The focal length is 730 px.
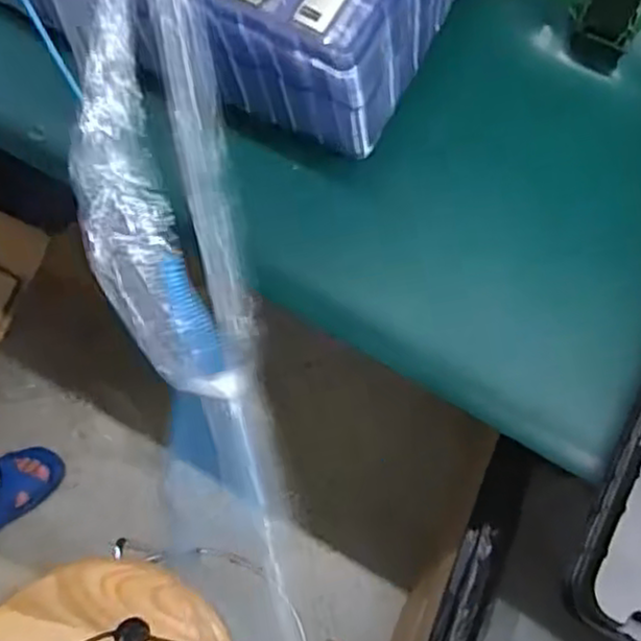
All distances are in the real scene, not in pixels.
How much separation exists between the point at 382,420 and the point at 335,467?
0.125 metres

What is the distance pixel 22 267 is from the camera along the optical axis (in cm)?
107.6

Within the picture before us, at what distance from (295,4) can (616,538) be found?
0.393 m

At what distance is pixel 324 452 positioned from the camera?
139.0 cm

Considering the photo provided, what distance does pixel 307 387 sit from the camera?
1424 mm

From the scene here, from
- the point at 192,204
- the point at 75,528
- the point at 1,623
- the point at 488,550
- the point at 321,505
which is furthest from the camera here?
the point at 321,505

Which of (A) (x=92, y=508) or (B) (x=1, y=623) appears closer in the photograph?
(B) (x=1, y=623)

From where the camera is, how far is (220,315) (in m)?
0.280

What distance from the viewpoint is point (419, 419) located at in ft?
4.508

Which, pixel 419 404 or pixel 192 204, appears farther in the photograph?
pixel 419 404

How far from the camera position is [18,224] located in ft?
3.550

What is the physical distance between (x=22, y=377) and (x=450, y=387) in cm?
97.6

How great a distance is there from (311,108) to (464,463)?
0.915 meters

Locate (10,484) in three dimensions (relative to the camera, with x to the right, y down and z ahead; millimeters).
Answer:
(-492, 265, 1211)

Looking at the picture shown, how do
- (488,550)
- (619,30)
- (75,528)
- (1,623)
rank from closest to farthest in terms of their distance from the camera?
(619,30), (488,550), (1,623), (75,528)

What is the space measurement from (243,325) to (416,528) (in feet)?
3.575

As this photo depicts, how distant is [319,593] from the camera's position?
3.554 feet

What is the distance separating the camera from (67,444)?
1287mm

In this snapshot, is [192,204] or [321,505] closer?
[192,204]

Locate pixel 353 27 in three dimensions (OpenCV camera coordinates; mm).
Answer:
(22, -187, 477)

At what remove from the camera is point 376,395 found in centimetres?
139.8

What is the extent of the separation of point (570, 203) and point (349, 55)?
0.783ft

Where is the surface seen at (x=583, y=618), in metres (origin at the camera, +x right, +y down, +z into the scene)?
(0.166, 0.189, 0.445)
